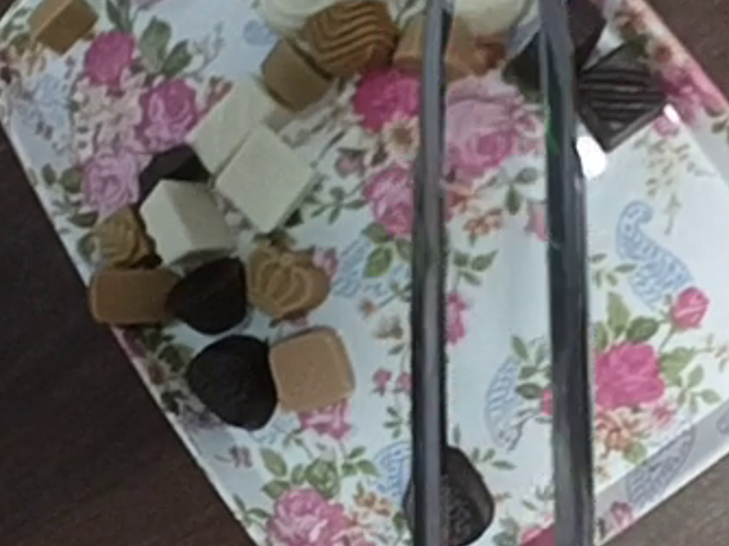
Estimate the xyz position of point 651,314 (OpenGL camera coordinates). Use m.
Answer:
(0.093, -0.014, -0.225)

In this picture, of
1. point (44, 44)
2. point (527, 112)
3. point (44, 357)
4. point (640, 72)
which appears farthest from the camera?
point (44, 357)

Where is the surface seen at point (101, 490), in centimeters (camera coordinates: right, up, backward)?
(-11.2, -9.0, -28.7)

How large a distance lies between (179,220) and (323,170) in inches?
2.06

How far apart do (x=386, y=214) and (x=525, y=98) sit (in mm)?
61

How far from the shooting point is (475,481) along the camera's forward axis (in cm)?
23.5

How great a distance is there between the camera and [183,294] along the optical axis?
0.248 meters

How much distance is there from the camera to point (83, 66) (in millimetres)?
281

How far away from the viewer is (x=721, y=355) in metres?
0.219

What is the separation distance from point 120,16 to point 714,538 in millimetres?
302

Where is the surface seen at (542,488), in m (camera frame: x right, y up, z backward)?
(0.058, -0.073, -0.235)

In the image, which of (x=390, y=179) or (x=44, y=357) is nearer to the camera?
(x=390, y=179)

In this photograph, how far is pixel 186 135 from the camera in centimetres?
26.8

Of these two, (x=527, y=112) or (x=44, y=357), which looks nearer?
(x=527, y=112)

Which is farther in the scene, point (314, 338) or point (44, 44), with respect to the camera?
point (44, 44)

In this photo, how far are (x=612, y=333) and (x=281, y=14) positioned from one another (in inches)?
6.18

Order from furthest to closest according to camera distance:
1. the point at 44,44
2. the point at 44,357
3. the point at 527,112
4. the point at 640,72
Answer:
the point at 44,357, the point at 44,44, the point at 527,112, the point at 640,72

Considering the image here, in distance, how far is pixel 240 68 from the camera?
0.262m

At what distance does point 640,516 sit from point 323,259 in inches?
5.60

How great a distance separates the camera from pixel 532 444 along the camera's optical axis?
0.771 ft

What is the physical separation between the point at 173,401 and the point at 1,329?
0.339 feet

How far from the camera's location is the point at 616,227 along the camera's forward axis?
22.7 centimetres

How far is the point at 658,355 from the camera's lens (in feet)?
0.735
